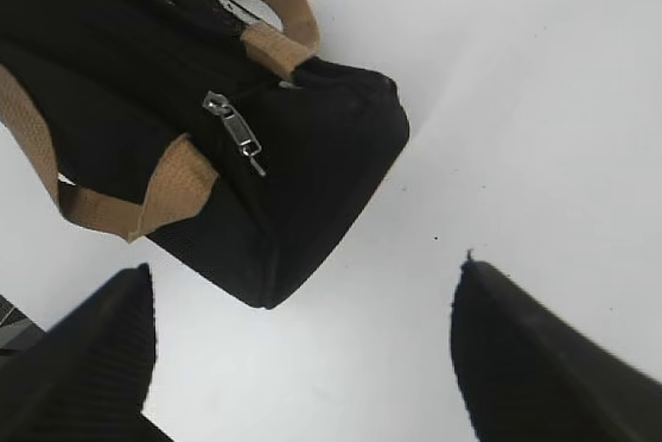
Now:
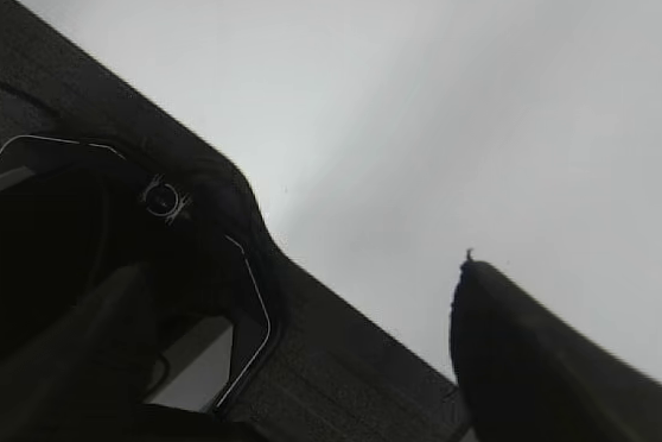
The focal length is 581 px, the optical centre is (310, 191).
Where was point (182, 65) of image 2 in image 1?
[186, 390]
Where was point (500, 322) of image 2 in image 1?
on the gripper
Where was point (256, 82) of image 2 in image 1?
[245, 407]
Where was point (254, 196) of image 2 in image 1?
out of view
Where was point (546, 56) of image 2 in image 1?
hidden
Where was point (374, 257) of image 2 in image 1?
out of view
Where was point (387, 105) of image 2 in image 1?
[350, 432]
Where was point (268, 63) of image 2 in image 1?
[255, 392]
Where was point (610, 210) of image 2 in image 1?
out of view
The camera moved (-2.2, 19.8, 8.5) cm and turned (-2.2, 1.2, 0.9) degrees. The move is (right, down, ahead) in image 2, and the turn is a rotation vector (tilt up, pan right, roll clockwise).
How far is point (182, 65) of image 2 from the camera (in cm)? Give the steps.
In image 1: (186, 390)
Lens distortion: small
Corrected for the turn = (186, 390) rotated by (2.2, -1.2, -0.9) degrees = (178, 368)
Disparity in y = 368 - 65 = 303 px
Pixels from centre = 368 - 191 = 177 px
Depth = (focal length * move down - pixels from centre * move ahead) / disparity = (581 * 19.8 - 177 * 8.5) / 303 = (11503.8 - 1504.5) / 303 = 9999.3 / 303 = 33.0 cm
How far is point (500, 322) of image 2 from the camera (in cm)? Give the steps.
In image 1: it moves with the camera, so can't triangulate
Estimated depth ≈ 9.6 cm
